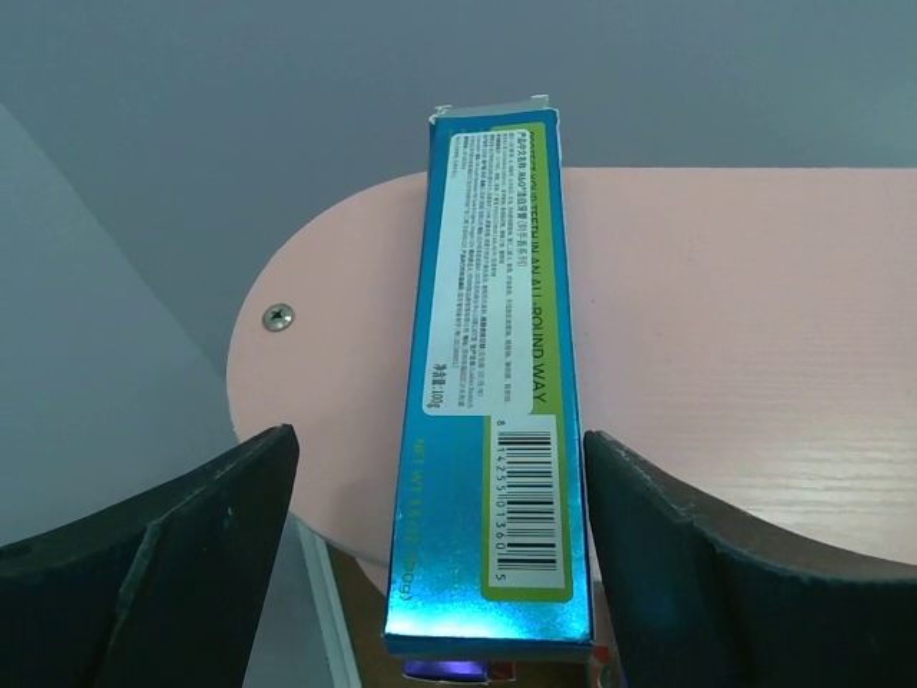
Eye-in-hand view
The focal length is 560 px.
Input: The blue carton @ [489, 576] — left of the gripper or not? Reply YES or NO.
Output: NO
